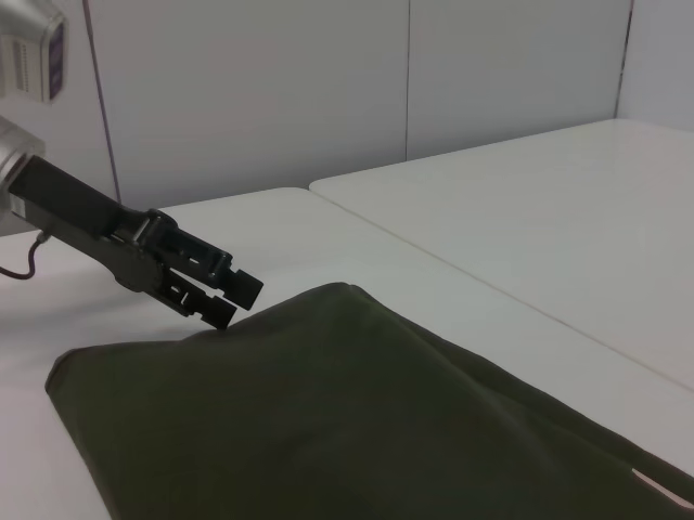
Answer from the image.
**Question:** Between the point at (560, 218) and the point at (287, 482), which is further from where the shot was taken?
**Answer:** the point at (560, 218)

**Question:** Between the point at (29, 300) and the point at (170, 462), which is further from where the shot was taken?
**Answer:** the point at (29, 300)

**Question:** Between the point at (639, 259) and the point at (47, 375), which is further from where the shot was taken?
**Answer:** the point at (639, 259)

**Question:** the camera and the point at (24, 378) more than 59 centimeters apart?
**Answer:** no

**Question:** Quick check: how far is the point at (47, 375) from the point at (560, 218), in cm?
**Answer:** 50.2 centimeters

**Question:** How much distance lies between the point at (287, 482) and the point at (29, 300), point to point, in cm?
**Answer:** 32.6 centimeters

